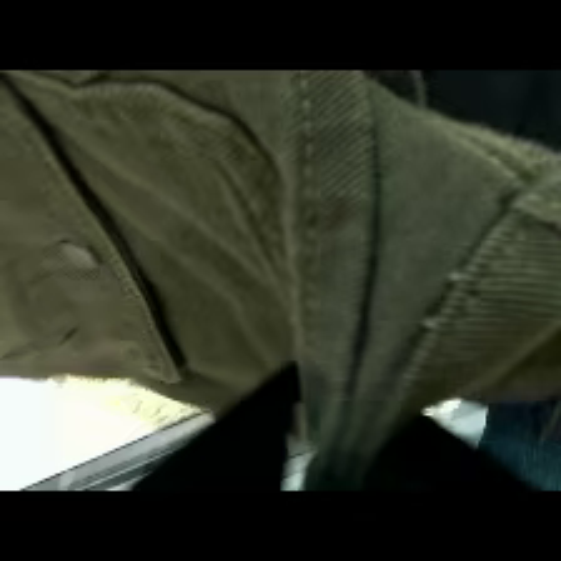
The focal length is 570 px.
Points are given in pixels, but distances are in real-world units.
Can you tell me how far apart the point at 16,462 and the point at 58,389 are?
0.080 meters

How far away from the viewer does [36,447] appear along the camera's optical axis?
39.6 cm

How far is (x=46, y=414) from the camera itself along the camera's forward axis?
0.378 meters

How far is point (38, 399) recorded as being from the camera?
0.371 m

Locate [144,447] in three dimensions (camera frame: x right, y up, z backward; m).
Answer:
(-0.068, -0.092, -0.392)

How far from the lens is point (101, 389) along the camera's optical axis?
363 mm

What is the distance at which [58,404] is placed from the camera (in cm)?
37.2

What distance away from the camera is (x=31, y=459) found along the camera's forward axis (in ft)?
1.319

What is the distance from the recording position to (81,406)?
372 mm

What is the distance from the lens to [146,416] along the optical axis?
0.376m

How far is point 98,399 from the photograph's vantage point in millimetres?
368

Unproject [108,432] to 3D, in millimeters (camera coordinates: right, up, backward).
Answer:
(-91, -81, -386)

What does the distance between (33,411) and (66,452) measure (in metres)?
0.040

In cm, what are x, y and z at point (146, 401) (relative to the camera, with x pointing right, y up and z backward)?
(-6.2, -5.8, -36.8)

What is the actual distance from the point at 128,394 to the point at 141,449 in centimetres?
5.1
